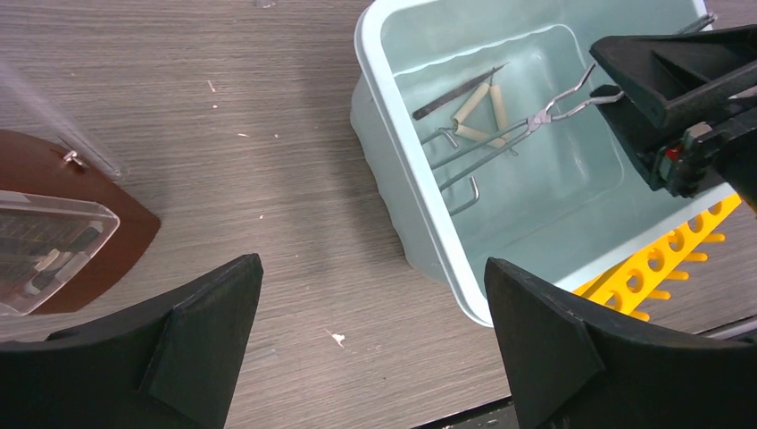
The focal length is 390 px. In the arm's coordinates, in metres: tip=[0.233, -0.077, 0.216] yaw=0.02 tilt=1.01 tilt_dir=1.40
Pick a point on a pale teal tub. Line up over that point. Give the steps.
Pale teal tub: pixel (566, 214)
Where the gripper would land: (307, 259)
Error right in the picture ≈ 0.254 m
Error up in the picture ≈ 0.045 m
Picture right, in the arm's axes = (cos(yaw), sin(yaw)) = (cos(0.02), sin(0.02)) = (1.000, 0.020)
Picture up, in the arm's axes = (-sin(yaw), cos(yaw)) = (-0.020, 1.000)
Move = error right × picture right + error up × picture up = 0.254 × (1.000, 0.020) + 0.045 × (-0.020, 1.000) = (0.253, 0.050) m
New position = tip + move = (0.233, -0.077) + (0.253, 0.050) = (0.486, -0.027) m
Length of the move = √(0.253² + 0.050²) = 0.258 m
Already lined up (within 0.02 m)? 0.258 ≥ 0.02, so no
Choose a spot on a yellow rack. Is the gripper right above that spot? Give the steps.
Yellow rack: pixel (624, 286)
Where the gripper would land: (307, 259)
Error right in the picture ≈ 0.262 m
Error up in the picture ≈ -0.024 m
Picture right, in the arm's axes = (cos(yaw), sin(yaw)) = (cos(0.02), sin(0.02)) = (1.000, 0.020)
Picture up, in the arm's axes = (-sin(yaw), cos(yaw)) = (-0.020, 1.000)
Move = error right × picture right + error up × picture up = 0.262 × (1.000, 0.020) + (-0.024) × (-0.020, 1.000) = (0.262, -0.019) m
New position = tip + move = (0.233, -0.077) + (0.262, -0.019) = (0.495, -0.096) m
Length of the move = √(0.262² + (-0.019)²) = 0.263 m
Lined up (within 0.02 m)? 0.263 ≥ 0.02, so no
